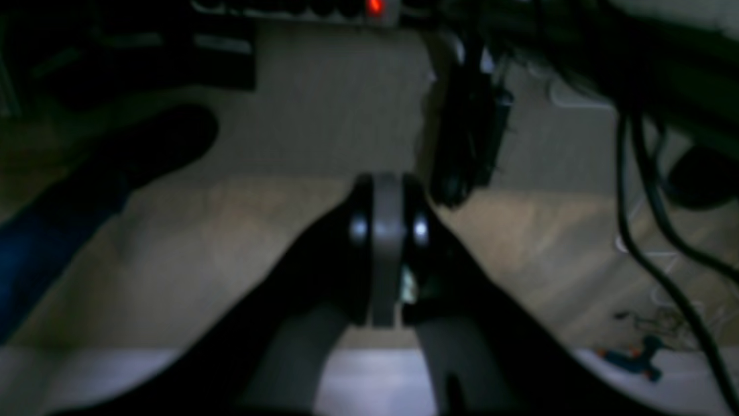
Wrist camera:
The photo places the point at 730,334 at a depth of 104.5 centimetres.
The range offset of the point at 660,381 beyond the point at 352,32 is 34.5 centimetres.
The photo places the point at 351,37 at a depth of 63.2 centimetres.
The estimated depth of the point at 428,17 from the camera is 59.6 centimetres.
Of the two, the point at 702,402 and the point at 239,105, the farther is the point at 702,402.
